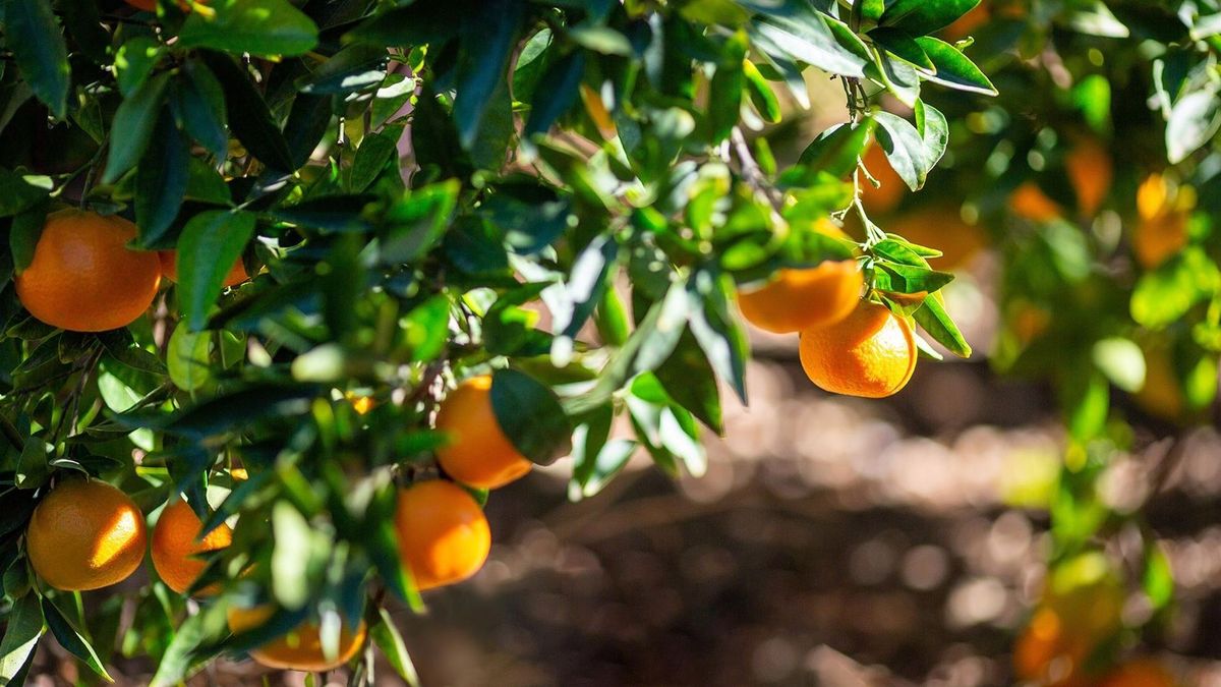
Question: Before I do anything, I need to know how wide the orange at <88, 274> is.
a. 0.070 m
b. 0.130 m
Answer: a

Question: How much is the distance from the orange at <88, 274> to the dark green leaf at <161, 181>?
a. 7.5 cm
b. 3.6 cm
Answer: a

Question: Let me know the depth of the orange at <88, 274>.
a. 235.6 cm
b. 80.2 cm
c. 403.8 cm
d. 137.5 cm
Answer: b

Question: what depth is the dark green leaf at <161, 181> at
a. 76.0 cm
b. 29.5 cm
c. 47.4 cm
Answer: a

